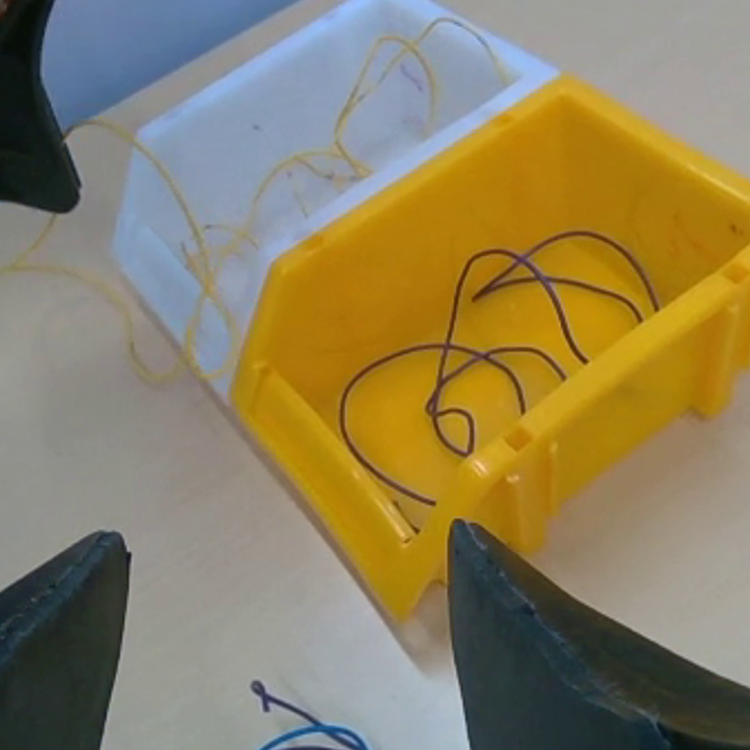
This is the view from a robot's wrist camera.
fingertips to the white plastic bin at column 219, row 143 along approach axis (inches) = 11.1
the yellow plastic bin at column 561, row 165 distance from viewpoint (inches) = 14.1
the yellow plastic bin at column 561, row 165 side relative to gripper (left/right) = right
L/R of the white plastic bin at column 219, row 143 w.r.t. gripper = left
